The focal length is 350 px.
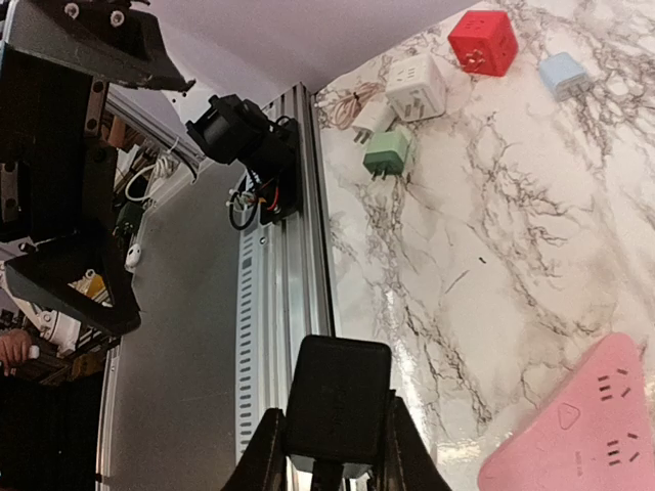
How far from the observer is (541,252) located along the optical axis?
0.817ft

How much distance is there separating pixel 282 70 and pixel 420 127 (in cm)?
34.6

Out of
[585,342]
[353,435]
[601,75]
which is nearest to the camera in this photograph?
[353,435]

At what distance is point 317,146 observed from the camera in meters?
0.501

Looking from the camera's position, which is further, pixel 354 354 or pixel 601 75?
pixel 601 75

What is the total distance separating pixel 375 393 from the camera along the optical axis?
8.5cm

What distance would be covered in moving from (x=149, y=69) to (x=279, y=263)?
0.359m

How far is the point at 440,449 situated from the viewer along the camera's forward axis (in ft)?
0.752

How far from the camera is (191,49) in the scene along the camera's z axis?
0.567m

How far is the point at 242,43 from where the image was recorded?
0.564 m

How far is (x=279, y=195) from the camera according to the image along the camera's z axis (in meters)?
0.476

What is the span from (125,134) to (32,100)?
1307 mm

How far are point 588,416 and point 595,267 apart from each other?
118mm

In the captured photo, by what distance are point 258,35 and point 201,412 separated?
23.97 inches

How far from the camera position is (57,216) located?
0.484 feet

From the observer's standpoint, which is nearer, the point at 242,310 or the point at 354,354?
the point at 354,354

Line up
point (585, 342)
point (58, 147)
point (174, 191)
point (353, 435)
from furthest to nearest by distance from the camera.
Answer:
point (174, 191), point (585, 342), point (58, 147), point (353, 435)

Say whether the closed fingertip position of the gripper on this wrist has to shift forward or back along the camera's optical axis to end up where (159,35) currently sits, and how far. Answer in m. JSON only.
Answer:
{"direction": "forward", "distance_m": 0.023}

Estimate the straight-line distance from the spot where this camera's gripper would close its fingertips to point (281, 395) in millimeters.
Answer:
274

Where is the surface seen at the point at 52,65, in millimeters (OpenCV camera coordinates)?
(-112, -74, 106)

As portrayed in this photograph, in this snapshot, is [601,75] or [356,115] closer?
[601,75]

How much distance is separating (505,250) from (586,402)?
14.6 cm

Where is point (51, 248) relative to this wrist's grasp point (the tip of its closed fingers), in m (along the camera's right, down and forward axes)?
(-0.137, -0.049, 0.051)

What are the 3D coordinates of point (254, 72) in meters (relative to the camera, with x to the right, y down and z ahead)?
(-0.124, -0.327, 0.615)

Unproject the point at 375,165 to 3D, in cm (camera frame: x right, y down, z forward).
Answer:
(6.2, -8.6, 38.2)

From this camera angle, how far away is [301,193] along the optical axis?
0.466 meters

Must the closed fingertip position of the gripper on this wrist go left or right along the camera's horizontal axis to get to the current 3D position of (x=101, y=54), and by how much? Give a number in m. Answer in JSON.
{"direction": "left", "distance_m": 0.065}
